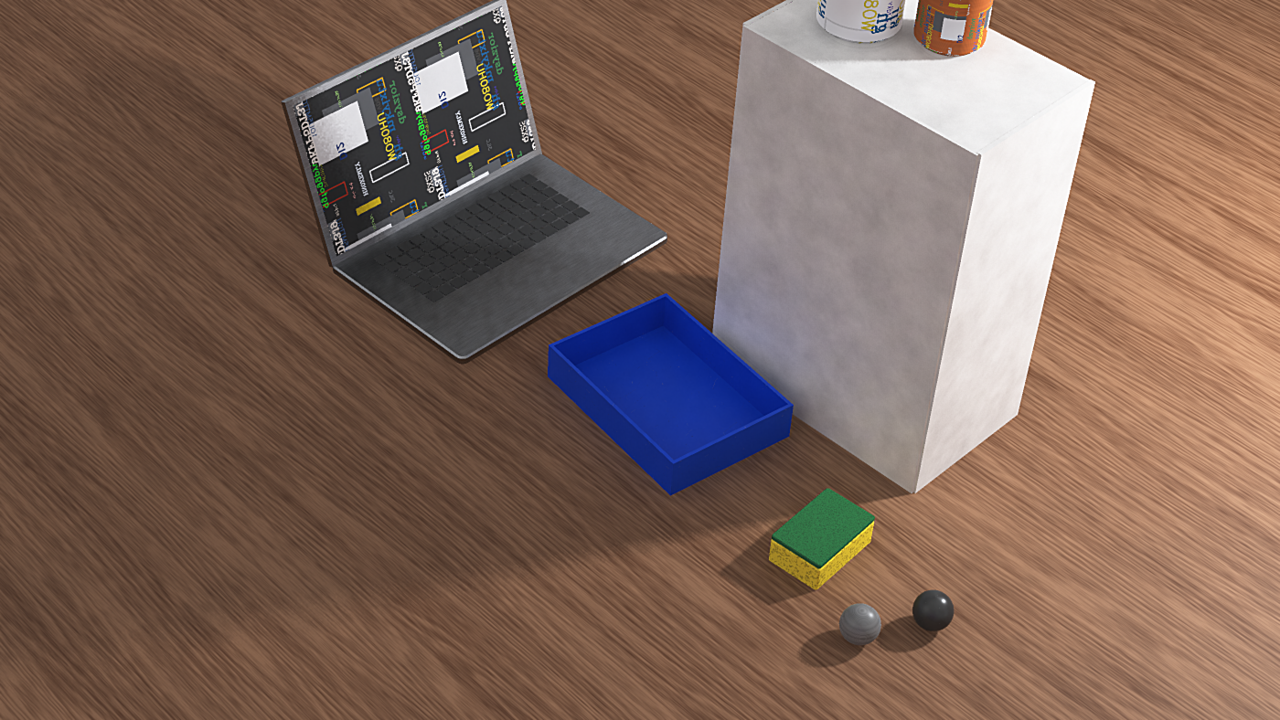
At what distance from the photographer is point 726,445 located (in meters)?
2.31

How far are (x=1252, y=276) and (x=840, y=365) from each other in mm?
657

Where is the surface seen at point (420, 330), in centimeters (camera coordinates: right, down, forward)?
(-25.9, -3.5, 246.9)

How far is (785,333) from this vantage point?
2.35 meters

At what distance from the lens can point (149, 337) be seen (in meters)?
2.45

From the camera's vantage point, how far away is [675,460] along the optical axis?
2.27 meters

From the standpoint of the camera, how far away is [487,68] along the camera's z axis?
2652mm

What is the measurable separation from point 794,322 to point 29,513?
2.793ft

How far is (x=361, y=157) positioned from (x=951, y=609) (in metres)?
0.92

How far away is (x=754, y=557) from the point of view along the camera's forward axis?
2235 millimetres

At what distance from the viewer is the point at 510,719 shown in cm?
205.4

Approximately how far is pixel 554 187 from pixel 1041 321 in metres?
0.64

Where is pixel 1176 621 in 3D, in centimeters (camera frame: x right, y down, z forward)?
(56.2, 27.5, 219.7)

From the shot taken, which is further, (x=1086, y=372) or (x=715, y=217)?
(x=715, y=217)

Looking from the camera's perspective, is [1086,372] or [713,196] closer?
[1086,372]

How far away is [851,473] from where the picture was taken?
233.9cm

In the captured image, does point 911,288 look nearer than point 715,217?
Yes
